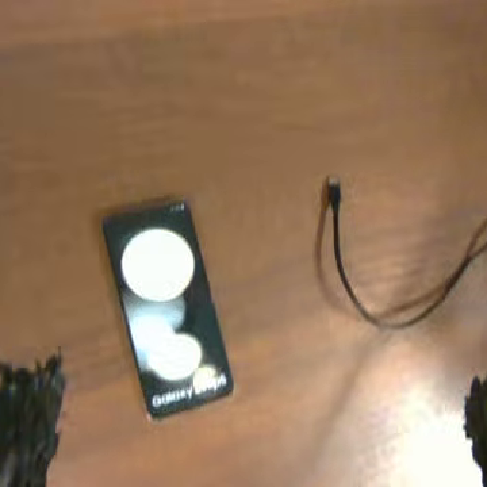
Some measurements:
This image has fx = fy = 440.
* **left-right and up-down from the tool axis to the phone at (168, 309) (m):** left by 0.084 / down by 0.130
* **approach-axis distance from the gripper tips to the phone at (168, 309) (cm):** 22.4
